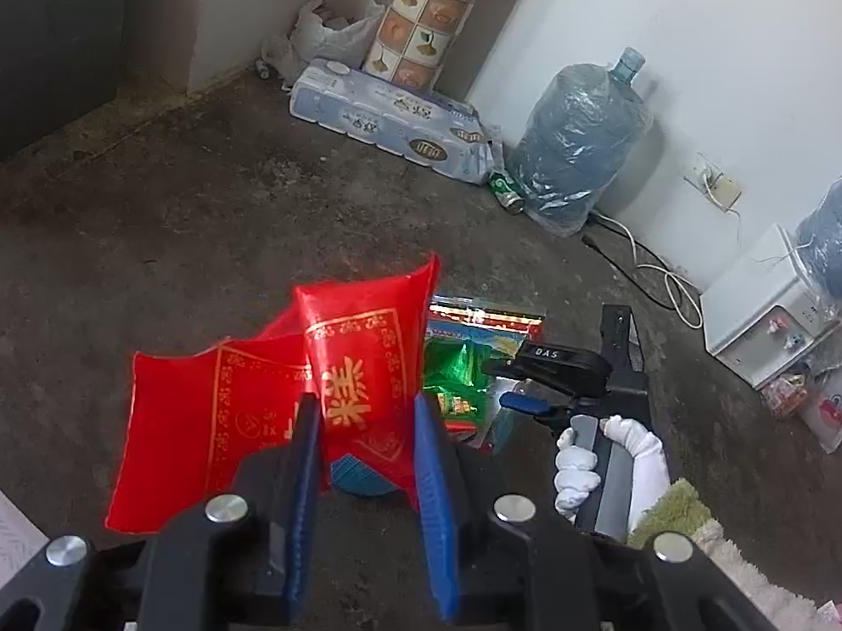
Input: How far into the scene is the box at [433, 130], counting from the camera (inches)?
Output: 47.2 in.
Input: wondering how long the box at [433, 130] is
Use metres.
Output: 0.496 m.
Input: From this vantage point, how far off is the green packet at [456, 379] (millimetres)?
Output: 605 mm.
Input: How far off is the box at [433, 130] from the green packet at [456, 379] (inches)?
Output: 30.2 in.
